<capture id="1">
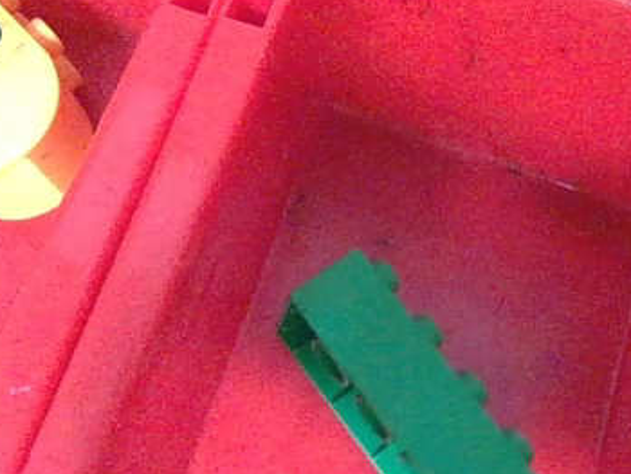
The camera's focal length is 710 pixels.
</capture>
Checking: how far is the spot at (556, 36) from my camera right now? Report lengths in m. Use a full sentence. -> The spot at (556, 36) sits 0.134 metres from the camera.
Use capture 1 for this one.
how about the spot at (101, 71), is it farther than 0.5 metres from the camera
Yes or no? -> no
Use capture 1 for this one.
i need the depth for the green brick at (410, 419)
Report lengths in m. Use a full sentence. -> The range from the camera to the green brick at (410, 419) is 0.141 metres.
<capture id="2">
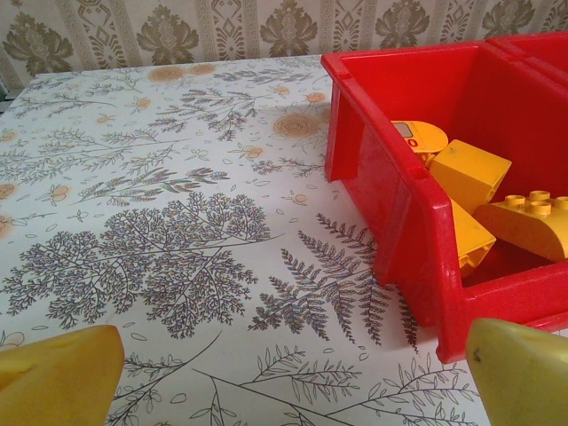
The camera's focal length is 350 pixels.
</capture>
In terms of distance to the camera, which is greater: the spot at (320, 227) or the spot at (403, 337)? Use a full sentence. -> Between the spot at (403, 337) and the spot at (320, 227), the one that lies farther from the camera is the spot at (320, 227).
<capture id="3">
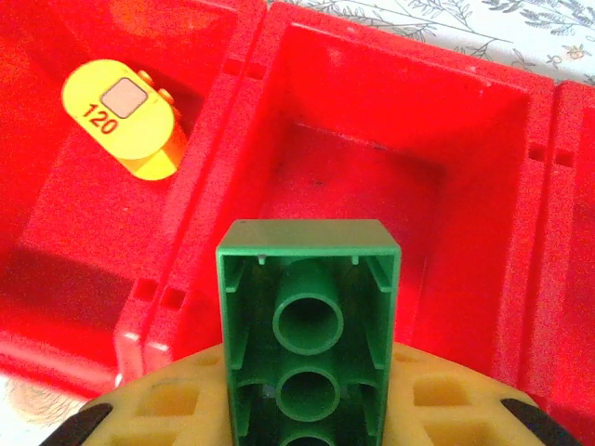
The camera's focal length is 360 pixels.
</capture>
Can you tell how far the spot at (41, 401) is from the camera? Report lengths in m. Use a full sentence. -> The spot at (41, 401) is at a depth of 0.182 metres.
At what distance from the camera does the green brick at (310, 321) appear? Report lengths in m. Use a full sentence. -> Seen from the camera, the green brick at (310, 321) lies at a depth of 0.071 metres.
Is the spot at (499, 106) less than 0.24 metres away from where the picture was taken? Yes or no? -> yes
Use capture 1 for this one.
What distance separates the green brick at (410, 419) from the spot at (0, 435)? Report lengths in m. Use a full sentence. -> As the crow flies, the green brick at (410, 419) to the spot at (0, 435) is 0.076 metres.
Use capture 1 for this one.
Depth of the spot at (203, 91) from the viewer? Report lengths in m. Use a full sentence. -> In camera coordinates, the spot at (203, 91) has a depth of 0.114 metres.
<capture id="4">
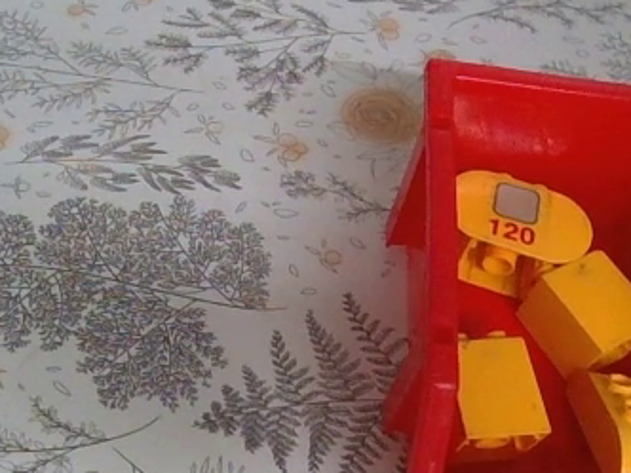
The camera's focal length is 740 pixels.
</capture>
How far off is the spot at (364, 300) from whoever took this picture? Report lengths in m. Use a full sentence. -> The z-distance from the camera to the spot at (364, 300) is 0.329 metres.
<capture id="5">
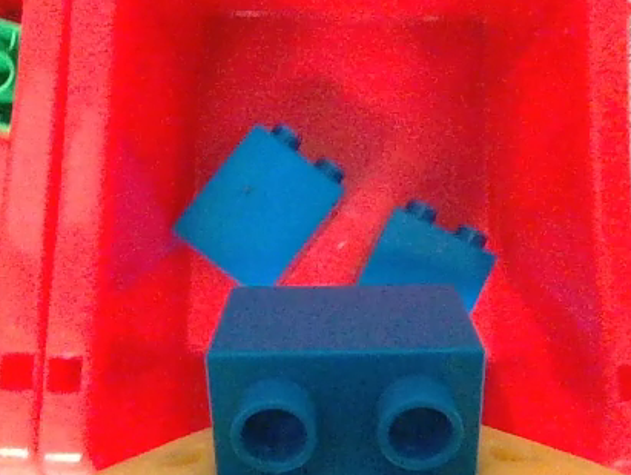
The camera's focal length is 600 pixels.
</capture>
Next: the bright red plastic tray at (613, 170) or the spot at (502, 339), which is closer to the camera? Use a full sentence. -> The nearer to the camera, of the bright red plastic tray at (613, 170) and the spot at (502, 339), is the bright red plastic tray at (613, 170).
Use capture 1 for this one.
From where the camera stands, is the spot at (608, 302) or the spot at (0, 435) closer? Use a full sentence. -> Looking at the spot at (608, 302) and the spot at (0, 435), what sits nearer the lens is the spot at (0, 435).
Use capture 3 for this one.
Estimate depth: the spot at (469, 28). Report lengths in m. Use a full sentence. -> From where the picture was taken, the spot at (469, 28) is about 0.242 metres away.
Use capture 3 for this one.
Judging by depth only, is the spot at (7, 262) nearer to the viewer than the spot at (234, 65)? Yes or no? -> no
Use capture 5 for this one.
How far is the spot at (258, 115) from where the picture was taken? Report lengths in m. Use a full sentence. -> In camera coordinates, the spot at (258, 115) has a depth of 0.200 metres.
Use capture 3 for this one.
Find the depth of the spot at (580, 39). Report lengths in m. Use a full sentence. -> Looking through the camera, the spot at (580, 39) is about 0.242 metres away.
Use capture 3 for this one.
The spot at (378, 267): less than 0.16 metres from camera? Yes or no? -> yes
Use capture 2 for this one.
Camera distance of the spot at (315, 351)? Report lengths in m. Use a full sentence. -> Looking through the camera, the spot at (315, 351) is about 0.168 metres away.
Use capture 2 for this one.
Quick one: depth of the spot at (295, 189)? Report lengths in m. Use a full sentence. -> From where the picture was taken, the spot at (295, 189) is about 0.250 metres away.
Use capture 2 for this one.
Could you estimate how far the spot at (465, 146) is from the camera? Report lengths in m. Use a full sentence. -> The range from the camera to the spot at (465, 146) is 0.225 metres.
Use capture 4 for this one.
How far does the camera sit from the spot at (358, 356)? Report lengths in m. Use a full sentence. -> As far as I can tell, the spot at (358, 356) is 0.313 metres from the camera.
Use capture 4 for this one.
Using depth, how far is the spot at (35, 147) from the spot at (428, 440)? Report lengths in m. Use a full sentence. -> A straight line from the spot at (35, 147) to the spot at (428, 440) would be 0.240 metres long.
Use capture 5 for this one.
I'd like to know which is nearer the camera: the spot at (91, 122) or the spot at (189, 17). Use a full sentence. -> The nearer to the camera, of the spot at (91, 122) and the spot at (189, 17), is the spot at (91, 122).
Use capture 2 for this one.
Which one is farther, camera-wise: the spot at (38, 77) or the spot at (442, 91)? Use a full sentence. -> Between the spot at (442, 91) and the spot at (38, 77), the one that lies farther from the camera is the spot at (38, 77).
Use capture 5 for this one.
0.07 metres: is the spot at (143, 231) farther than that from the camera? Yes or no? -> yes
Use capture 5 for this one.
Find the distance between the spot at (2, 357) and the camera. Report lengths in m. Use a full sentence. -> In camera coordinates, the spot at (2, 357) has a depth of 0.118 metres.
